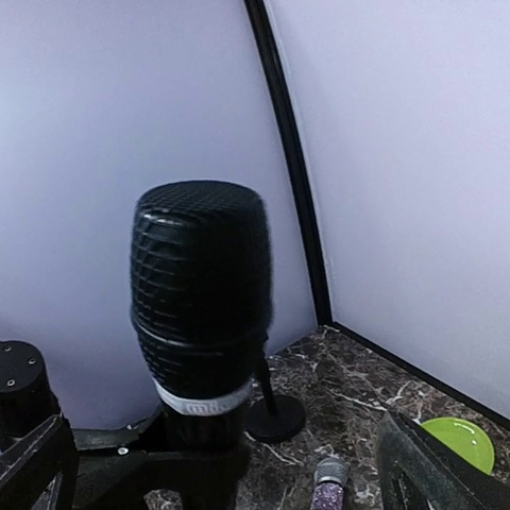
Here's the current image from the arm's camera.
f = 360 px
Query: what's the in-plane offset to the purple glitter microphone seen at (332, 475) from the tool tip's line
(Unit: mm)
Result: right: 144 millimeters, then down: 366 millimeters
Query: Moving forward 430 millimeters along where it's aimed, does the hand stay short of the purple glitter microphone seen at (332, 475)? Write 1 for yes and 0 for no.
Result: 0
